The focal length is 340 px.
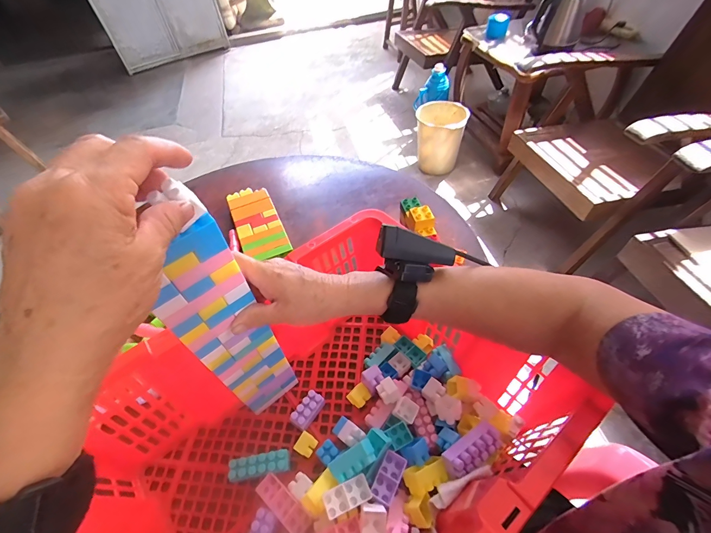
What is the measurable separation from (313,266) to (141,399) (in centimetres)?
25.5

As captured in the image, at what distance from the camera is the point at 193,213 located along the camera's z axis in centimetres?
21.6

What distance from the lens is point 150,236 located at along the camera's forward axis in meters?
0.175

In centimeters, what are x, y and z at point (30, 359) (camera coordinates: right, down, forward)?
(-12.9, 3.7, 13.5)

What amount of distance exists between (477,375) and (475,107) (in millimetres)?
1804

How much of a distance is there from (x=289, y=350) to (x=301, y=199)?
373 mm

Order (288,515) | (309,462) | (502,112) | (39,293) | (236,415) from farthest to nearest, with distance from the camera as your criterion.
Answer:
(502,112), (236,415), (309,462), (288,515), (39,293)

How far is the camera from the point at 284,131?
2.024 metres

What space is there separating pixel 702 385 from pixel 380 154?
1.898 meters

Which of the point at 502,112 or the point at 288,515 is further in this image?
the point at 502,112

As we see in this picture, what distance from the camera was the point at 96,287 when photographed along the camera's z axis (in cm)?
14.7

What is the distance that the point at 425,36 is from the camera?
193.7 cm

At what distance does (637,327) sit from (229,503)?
1.497ft

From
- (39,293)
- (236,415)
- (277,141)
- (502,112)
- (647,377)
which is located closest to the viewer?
(39,293)

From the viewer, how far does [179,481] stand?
1.400 feet

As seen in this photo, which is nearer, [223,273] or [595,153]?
[223,273]

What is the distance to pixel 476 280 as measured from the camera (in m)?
0.313

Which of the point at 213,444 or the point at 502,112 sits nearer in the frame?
the point at 213,444

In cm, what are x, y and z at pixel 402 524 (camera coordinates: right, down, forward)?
(4.8, 26.1, 34.4)

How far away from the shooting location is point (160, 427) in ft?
1.416

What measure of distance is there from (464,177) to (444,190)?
0.262 meters

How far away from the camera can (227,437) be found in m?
0.448

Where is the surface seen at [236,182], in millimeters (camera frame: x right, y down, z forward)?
(-291, -207, 834)
